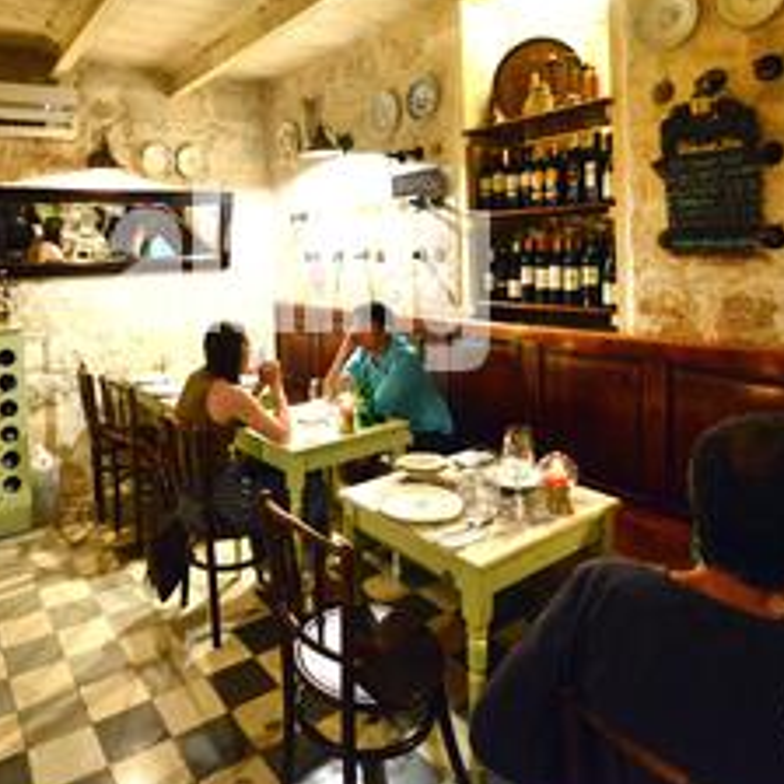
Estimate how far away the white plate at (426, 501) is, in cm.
256.1
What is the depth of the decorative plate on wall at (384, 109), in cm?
502.3
